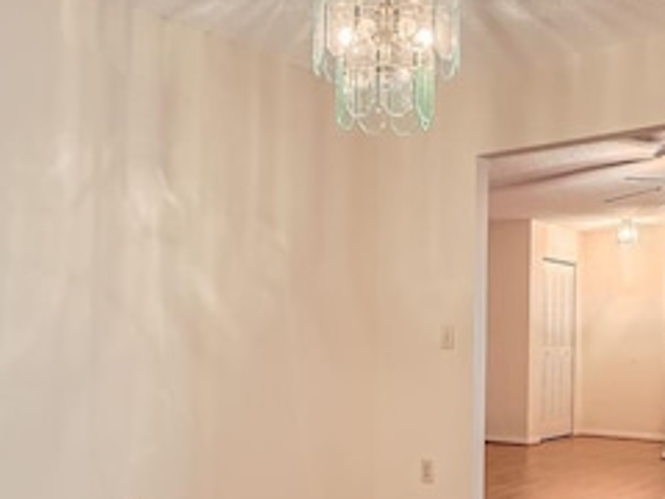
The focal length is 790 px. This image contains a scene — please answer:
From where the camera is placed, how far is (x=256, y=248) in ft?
12.0

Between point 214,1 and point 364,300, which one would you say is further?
point 364,300

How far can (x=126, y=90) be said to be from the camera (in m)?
3.24

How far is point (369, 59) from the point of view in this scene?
2.42m

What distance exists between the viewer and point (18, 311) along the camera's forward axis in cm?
280

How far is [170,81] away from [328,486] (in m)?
2.03

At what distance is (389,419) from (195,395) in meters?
1.22

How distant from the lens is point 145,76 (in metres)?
3.32

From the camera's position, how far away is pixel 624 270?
9140 mm

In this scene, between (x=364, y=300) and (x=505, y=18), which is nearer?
(x=505, y=18)

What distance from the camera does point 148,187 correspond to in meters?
3.25

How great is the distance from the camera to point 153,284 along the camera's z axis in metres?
3.22

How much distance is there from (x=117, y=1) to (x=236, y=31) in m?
0.53

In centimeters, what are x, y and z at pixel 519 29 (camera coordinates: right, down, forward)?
(78, -89, 348)

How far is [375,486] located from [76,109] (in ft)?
7.81

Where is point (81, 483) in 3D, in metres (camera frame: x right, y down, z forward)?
(-0.94, 0.88, 2.90)

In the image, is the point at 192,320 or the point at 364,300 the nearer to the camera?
the point at 192,320

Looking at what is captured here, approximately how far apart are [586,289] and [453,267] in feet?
19.4

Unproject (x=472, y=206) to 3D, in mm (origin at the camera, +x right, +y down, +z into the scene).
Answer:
(693, -189, 3984)

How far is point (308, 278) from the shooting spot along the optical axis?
3.90 m

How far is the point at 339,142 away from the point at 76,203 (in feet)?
5.15
